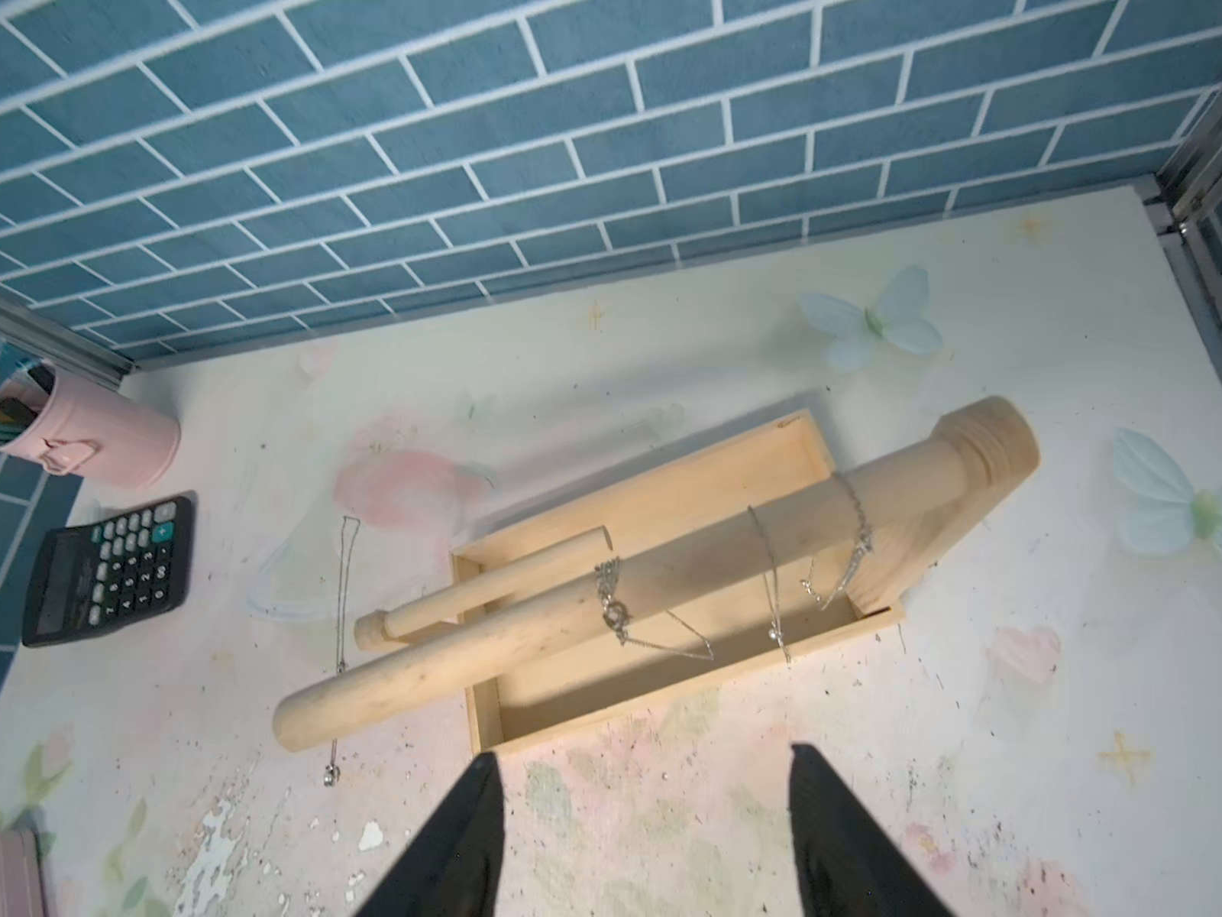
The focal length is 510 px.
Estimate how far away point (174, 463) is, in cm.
59.9
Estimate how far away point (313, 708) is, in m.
0.169
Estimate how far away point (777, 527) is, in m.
0.150
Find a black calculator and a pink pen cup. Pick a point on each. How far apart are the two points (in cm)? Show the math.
Black calculator: pixel (113, 568), depth ~ 53.2 cm
Pink pen cup: pixel (102, 437), depth ~ 53.2 cm
Difference across the image ~ 12.7 cm
Depth difference = 53.2 - 53.2 = 0.0 cm
Total distance = sqrt(difference across the image**2 + depth difference**2) = sqrt(12.7**2 + 0.0**2) = 12.7 cm
